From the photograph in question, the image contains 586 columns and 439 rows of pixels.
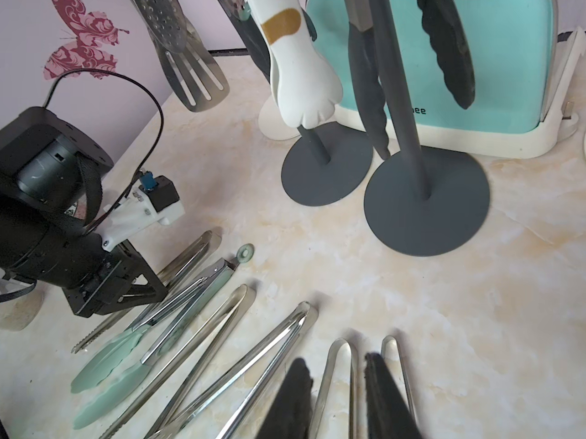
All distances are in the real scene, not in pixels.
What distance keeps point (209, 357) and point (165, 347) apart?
6.6 centimetres

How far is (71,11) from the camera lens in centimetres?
65.4

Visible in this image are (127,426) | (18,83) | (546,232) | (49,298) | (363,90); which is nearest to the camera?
(363,90)

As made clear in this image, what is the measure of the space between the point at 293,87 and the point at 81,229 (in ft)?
0.848

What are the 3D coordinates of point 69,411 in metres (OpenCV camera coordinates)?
(-0.273, 0.223, 0.445)

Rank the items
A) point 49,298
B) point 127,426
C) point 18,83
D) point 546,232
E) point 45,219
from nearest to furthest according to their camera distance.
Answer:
point 546,232 < point 45,219 < point 127,426 < point 49,298 < point 18,83

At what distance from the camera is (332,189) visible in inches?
15.92

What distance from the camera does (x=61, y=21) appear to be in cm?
64.7

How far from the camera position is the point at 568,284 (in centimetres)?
23.6

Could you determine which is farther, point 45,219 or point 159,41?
point 45,219

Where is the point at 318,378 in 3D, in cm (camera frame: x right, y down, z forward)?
(2.7, 14.4, 31.0)

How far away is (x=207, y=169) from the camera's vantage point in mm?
559

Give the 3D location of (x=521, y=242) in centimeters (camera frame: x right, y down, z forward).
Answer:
(22.0, 2.1, 26.8)

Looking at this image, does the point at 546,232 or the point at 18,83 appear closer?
the point at 546,232

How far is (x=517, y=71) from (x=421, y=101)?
97 mm

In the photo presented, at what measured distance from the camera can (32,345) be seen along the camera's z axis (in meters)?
0.546

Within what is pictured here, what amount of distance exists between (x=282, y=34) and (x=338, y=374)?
0.275m

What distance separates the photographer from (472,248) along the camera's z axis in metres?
0.289

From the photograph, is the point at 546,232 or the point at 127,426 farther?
the point at 127,426

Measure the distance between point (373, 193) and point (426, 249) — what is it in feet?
0.307

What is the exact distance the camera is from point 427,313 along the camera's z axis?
28.4cm

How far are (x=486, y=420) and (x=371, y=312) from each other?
123 mm

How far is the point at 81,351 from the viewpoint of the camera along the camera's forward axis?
19.34 inches
